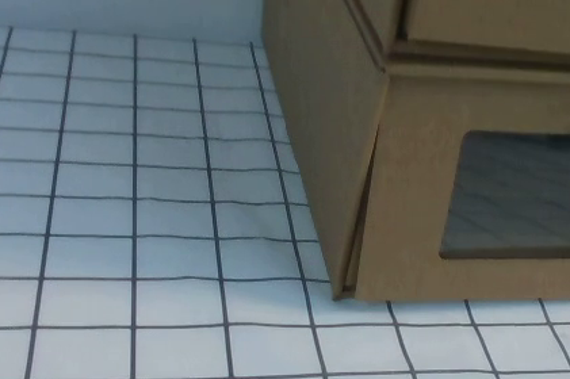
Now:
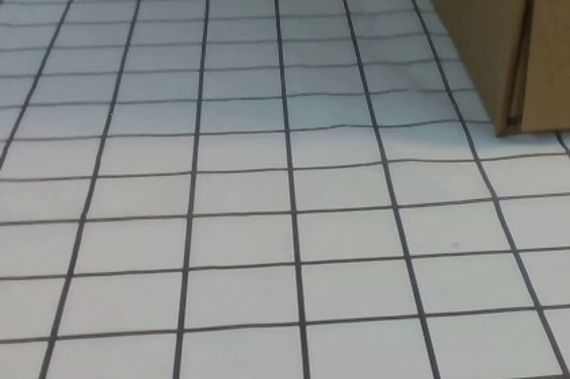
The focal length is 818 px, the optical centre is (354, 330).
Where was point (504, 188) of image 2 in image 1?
[334, 363]
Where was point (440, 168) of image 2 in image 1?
[278, 335]
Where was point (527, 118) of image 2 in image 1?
[360, 290]
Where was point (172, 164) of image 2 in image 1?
[13, 316]
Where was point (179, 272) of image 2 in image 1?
out of view
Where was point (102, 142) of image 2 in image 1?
out of view
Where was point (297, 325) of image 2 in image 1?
out of view
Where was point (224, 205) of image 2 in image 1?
[63, 369]
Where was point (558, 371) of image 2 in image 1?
out of view
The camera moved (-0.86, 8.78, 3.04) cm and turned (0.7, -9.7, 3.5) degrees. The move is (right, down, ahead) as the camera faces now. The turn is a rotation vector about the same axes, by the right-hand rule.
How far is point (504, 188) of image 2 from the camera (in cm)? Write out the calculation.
Match in image 1: (334, 363)
Lens distortion: small
Without the rotation = (334, 363) rotated by (-0.7, 9.7, -3.5) degrees = (476, 370)
Parallax in y = 370 - 188 = 182 px
Pixels from centre = 370 - 330 = 40 px
Depth = (focal length × move down - pixels from centre × move ahead) / parallax = (818 × 8.78 - 40 × 3.04) / 182 = (7182.04 - 121.6) / 182 = 7060.44 / 182 = 38.8 cm
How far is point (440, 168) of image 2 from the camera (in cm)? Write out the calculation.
Match in image 1: (278, 335)
Lens distortion: small
Without the rotation = (278, 335) rotated by (-0.7, 9.7, -3.5) degrees = (417, 345)
Parallax in y = 345 - 168 = 177 px
Pixels from centre = 345 - 330 = 15 px
Depth = (focal length × move down - pixels from centre × move ahead) / parallax = (818 × 8.78 - 15 × 3.04) / 177 = (7182.04 - 45.6) / 177 = 7136.44 / 177 = 40.3 cm
